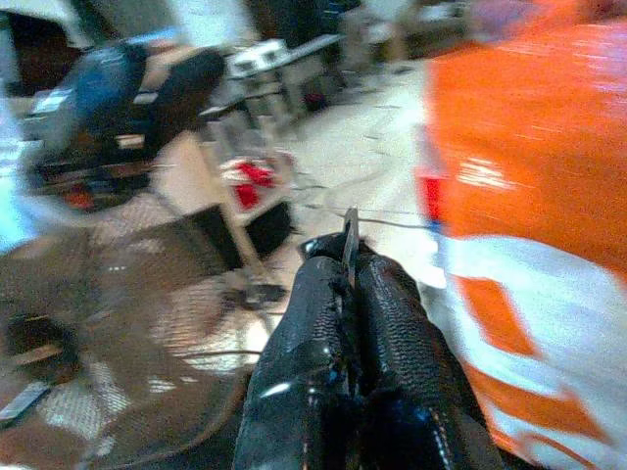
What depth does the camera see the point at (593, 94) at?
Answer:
about 17.8 cm
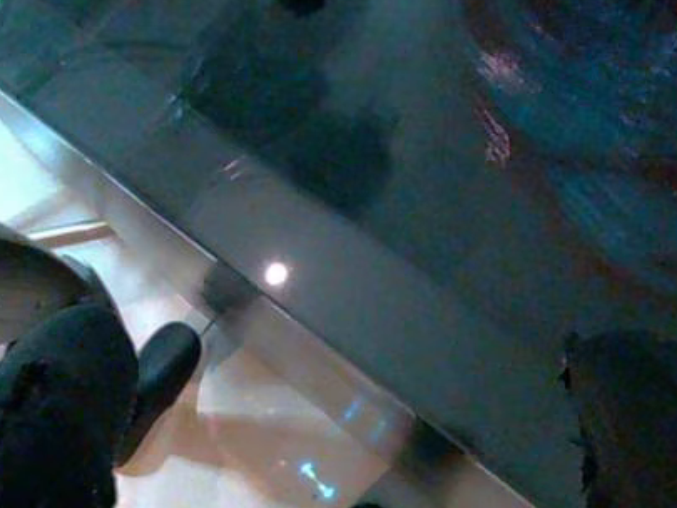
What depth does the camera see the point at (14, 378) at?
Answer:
about 7.3 cm
